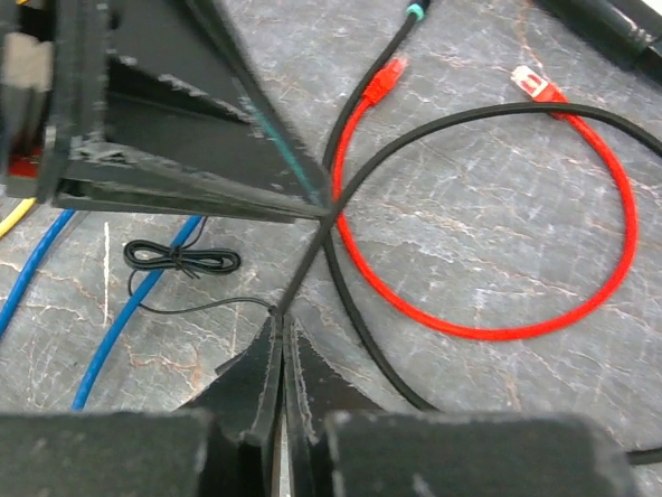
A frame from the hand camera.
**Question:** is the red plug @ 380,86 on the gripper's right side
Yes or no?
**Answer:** Yes.

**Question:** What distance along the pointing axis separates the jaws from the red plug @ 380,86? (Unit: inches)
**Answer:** 8.6

